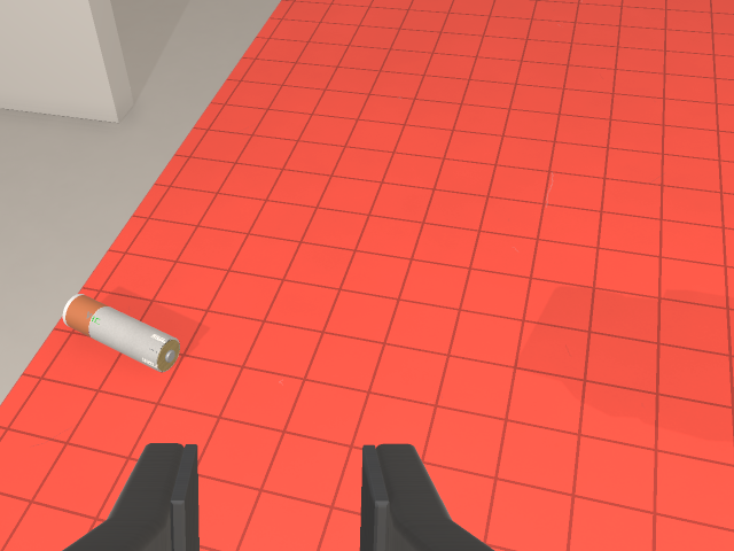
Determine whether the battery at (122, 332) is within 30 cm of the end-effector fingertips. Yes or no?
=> yes
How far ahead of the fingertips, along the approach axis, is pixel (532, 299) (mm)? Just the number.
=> 185
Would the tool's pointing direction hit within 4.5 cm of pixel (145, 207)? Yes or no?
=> no
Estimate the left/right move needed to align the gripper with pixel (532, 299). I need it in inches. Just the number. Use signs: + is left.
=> -4
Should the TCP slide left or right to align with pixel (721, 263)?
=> right
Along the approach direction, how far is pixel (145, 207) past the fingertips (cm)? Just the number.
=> 26
